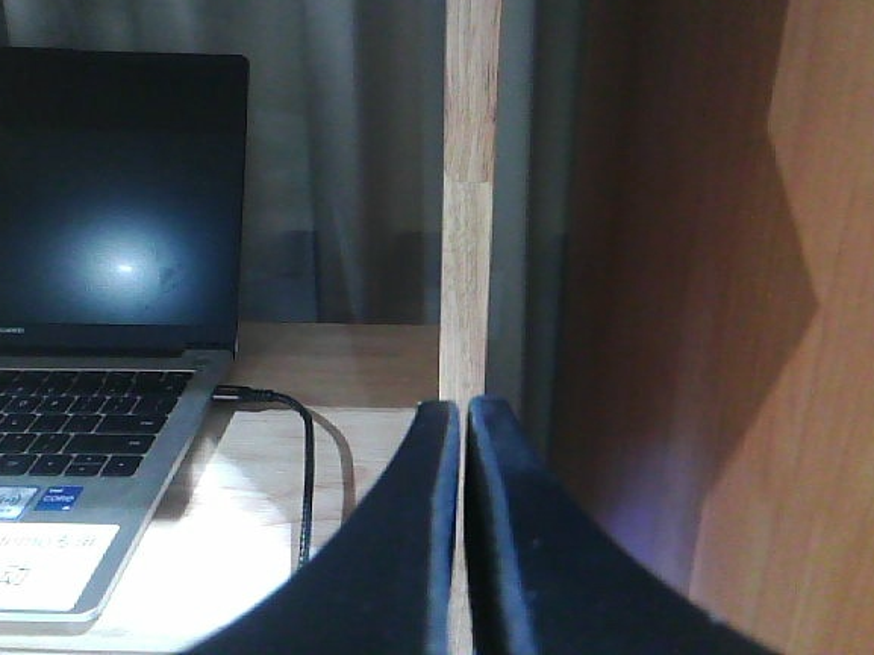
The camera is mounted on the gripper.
### How far forward must the end effector still travel before its fingertips draw level with the paper seen at (31, 564)?
A. 16.9 cm
B. 9.0 cm
A. 16.9 cm

### If the gripper were to line up with the paper seen at (31, 564), would it shift left or right?
A. left
B. right
A. left

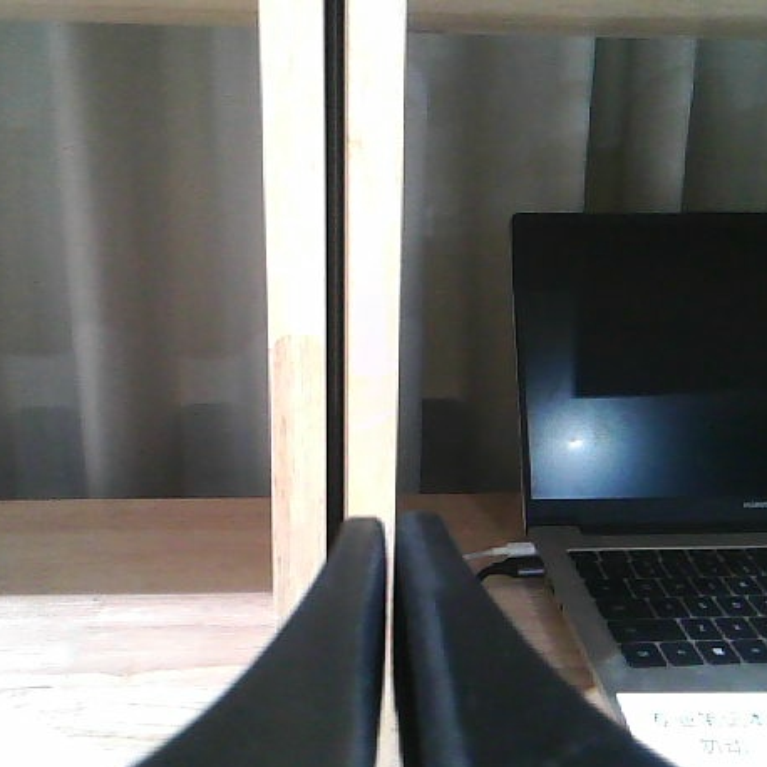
### How far forward must the end effector still travel before its fingertips draw level with the paper seen at (719, 736)?
A. 17.6 cm
B. 28.5 cm
A. 17.6 cm

### If the gripper were to line up with the paper seen at (719, 736), would it shift left or right?
A. right
B. left
A. right

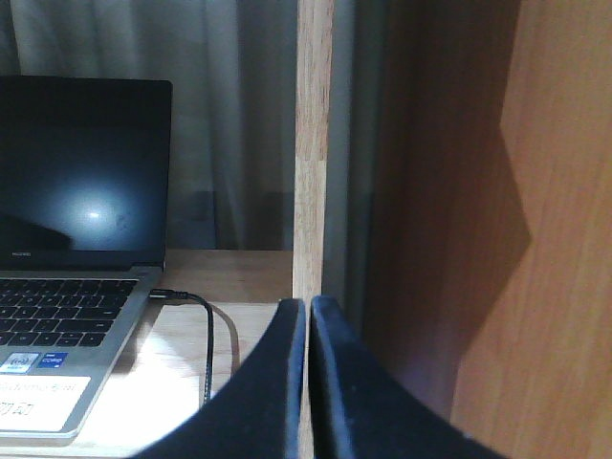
### How far forward must the end effector still travel before its fingertips draw level with the paper seen at (34, 402)?
A. 32.7 cm
B. 16.9 cm
C. 63.2 cm
D. 122.2 cm
B. 16.9 cm

### If the gripper were to line up with the paper seen at (34, 402), would it shift left or right?
A. left
B. right
A. left

